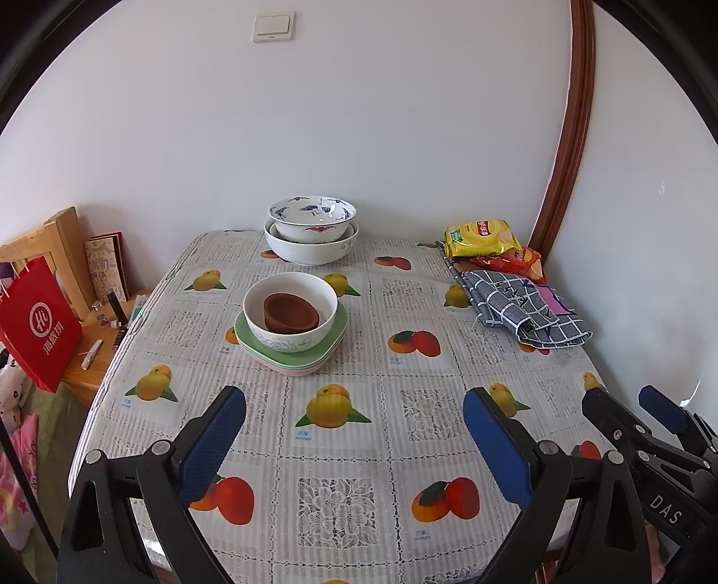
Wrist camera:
1. Along the viewing direction, how far away is the larger white bowl at x=308, y=286? A rough figure will do.
391 millimeters
2. Say the depth of the small brown bowl at x=287, y=313. A rough figure will do.
351 millimeters
3. For a two-finger grasp, how wide is the larger white bowl at x=308, y=286? A rough figure will do.
121 millimeters
4. How far away from the viewer does the green plate at x=303, y=360 sit? A rough figure will do.
328 millimeters
5. Give me the depth of the yellow chip bag. A rough figure will do.
586 millimeters
